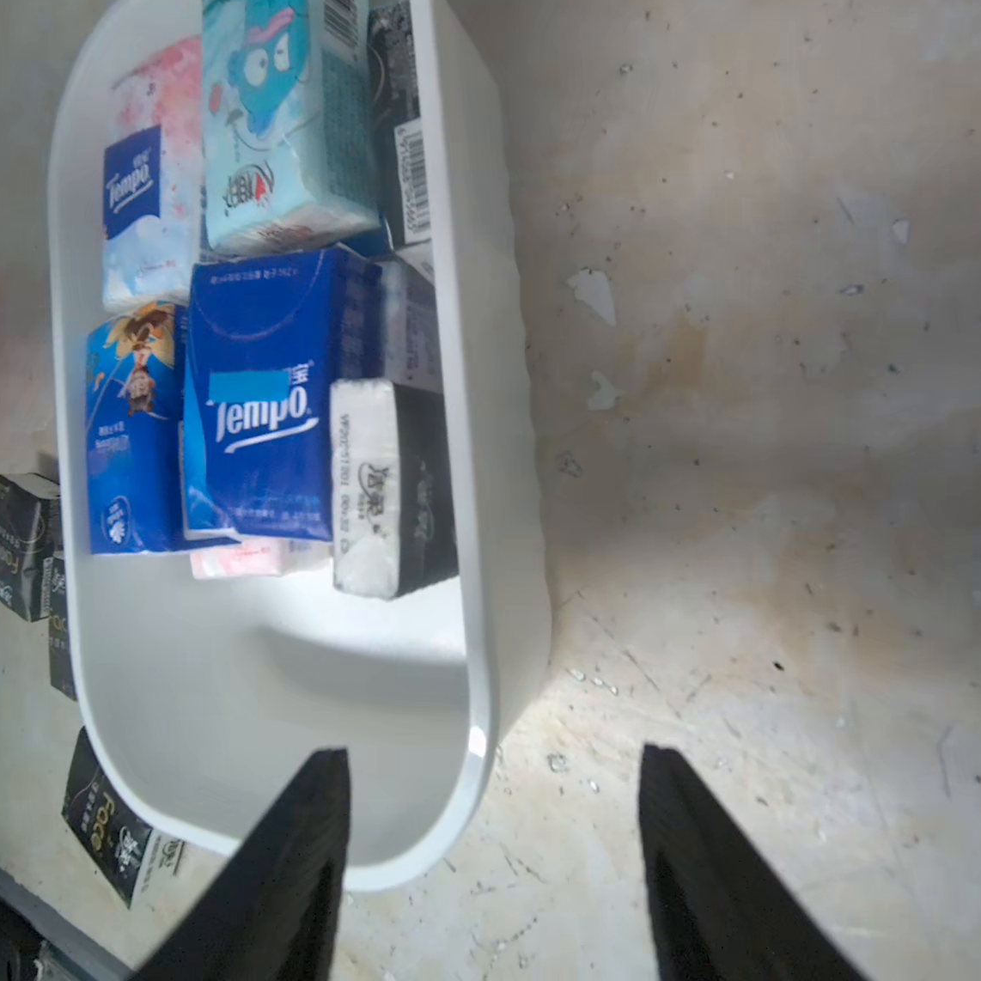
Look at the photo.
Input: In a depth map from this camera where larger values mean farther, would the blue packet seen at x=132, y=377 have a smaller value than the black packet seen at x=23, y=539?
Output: yes
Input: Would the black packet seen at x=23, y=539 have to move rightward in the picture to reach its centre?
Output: yes
